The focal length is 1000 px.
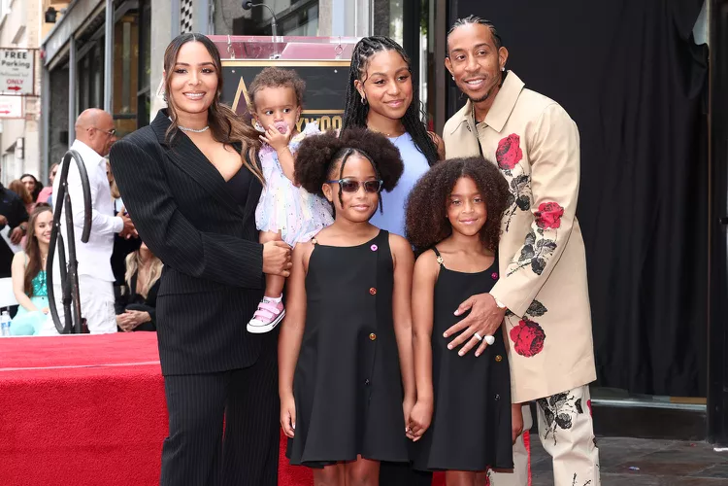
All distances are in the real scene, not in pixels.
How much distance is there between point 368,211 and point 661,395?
12.1ft

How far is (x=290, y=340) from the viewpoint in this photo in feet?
11.1

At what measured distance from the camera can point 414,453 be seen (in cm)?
341

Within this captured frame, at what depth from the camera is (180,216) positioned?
10.4ft

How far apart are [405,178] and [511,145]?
450mm

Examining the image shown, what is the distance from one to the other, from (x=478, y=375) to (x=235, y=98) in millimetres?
2919

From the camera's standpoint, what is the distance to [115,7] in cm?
1563

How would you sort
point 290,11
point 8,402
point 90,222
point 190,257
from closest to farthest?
point 190,257
point 8,402
point 90,222
point 290,11

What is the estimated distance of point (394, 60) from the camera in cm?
370

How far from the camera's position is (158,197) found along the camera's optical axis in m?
3.13

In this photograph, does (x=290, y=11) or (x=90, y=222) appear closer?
(x=90, y=222)

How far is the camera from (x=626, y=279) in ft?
21.0

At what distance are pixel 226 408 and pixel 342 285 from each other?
579mm

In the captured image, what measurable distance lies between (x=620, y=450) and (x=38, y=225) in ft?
14.6

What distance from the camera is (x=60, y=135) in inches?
866

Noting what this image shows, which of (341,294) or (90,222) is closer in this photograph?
(341,294)

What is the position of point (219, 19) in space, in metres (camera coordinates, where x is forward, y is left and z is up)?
(9.73, 1.41, 2.17)

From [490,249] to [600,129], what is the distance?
313 centimetres

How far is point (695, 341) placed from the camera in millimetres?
6355

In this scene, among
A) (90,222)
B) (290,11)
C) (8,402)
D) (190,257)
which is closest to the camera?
(190,257)

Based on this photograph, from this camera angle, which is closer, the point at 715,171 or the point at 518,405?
the point at 518,405

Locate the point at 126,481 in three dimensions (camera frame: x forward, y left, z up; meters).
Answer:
(4.19, 1.00, -1.00)

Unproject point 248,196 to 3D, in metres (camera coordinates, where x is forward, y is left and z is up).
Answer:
(3.31, 0.38, 0.15)
